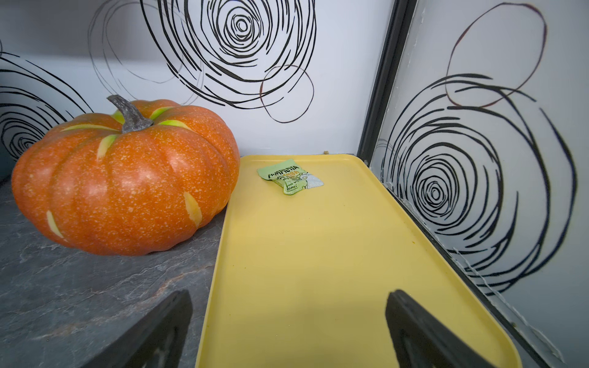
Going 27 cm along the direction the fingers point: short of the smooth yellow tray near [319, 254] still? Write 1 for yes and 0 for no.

0

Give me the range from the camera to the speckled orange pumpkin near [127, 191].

18.3 cm.

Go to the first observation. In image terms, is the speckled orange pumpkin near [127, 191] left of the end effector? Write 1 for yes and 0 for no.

1

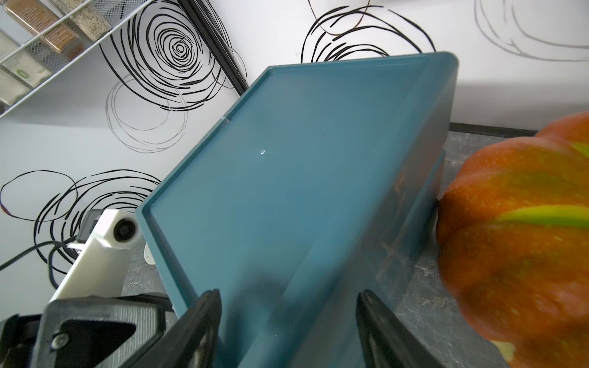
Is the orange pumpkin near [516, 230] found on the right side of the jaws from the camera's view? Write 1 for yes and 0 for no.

1

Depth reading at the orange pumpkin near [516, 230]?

14.6 cm.

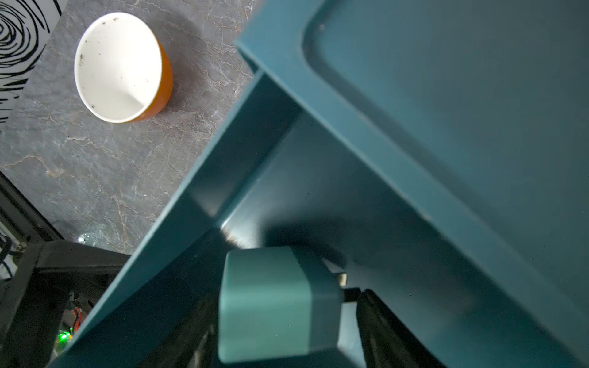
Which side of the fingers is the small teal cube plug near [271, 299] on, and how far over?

0.6 cm left.

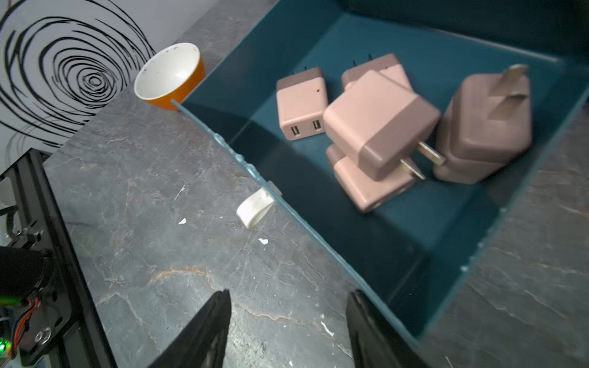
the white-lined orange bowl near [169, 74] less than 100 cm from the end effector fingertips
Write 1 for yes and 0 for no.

1

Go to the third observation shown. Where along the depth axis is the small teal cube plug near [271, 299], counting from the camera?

7.0 cm.

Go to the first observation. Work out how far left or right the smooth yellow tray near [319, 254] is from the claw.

3.7 cm right.

